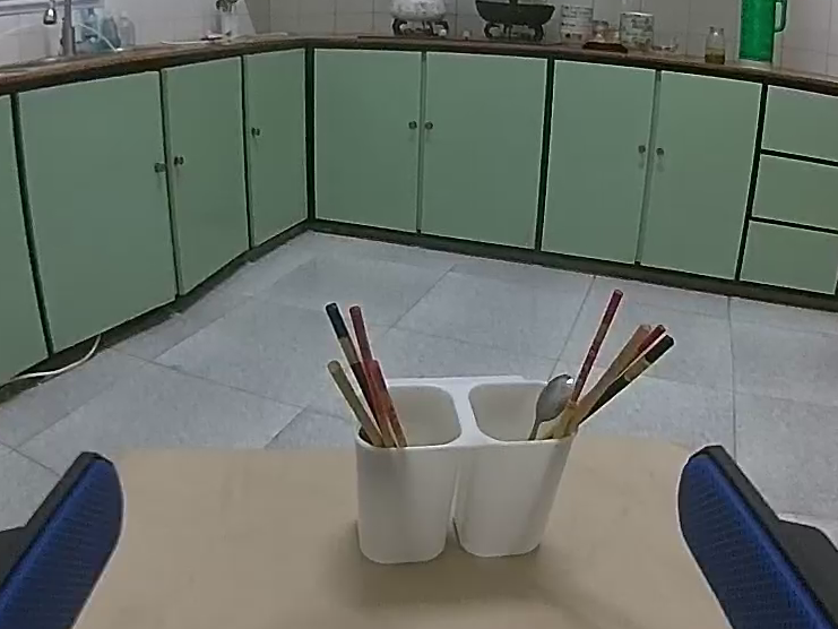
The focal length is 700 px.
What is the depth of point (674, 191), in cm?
218.8
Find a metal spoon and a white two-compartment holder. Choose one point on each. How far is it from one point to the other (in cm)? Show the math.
Metal spoon: pixel (566, 391), depth: about 47.7 cm
White two-compartment holder: pixel (465, 467), depth: about 44.4 cm
Gap in the image plane: about 8.7 cm
Depth gap = 47.7 - 44.4 = 3.3 cm
Total distance = sqrt(gap in the image plane^2 + depth gap^2) = sqrt(8.7^2 + 3.3^2) = 9.3 cm
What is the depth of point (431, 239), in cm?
262.3
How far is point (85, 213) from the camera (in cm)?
167.6
